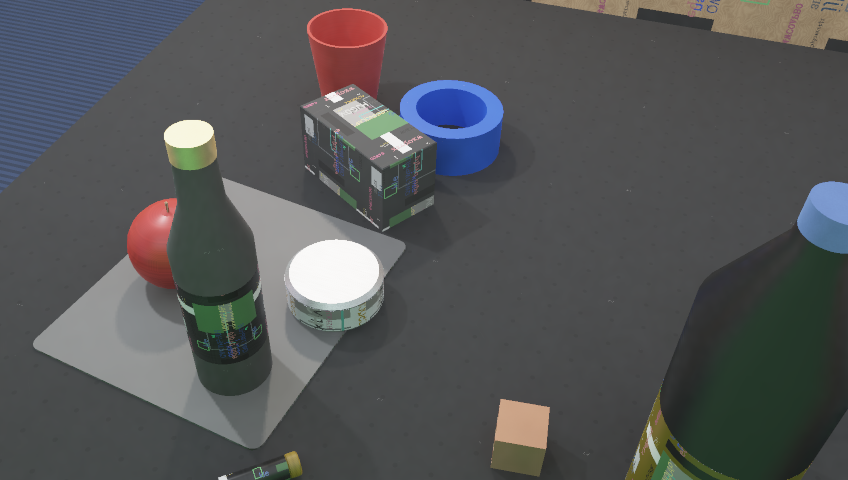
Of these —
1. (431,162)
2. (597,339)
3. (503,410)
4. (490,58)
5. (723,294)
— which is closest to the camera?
(723,294)

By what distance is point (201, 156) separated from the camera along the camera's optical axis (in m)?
0.500

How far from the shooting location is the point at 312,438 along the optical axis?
2.021 ft

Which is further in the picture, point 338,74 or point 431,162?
point 338,74

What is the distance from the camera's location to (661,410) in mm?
458

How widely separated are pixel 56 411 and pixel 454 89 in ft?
1.672

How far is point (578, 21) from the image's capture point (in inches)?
43.81

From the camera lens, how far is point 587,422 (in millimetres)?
635

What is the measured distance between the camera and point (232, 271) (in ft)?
1.814

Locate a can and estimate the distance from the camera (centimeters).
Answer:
(334, 285), 68.2 centimeters

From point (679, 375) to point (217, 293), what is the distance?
309mm

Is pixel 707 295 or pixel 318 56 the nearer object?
pixel 707 295

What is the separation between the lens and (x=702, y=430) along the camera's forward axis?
0.422m

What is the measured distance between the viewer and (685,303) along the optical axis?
2.402 ft

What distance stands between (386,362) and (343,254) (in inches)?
4.11

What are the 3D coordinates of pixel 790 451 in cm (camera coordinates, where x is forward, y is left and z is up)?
(40.7, -18.4, -10.6)

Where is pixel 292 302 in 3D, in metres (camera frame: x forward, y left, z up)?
(0.685, 0.111, -0.053)

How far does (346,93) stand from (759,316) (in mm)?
537

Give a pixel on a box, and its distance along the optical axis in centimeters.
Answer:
(369, 155), 74.8 centimeters
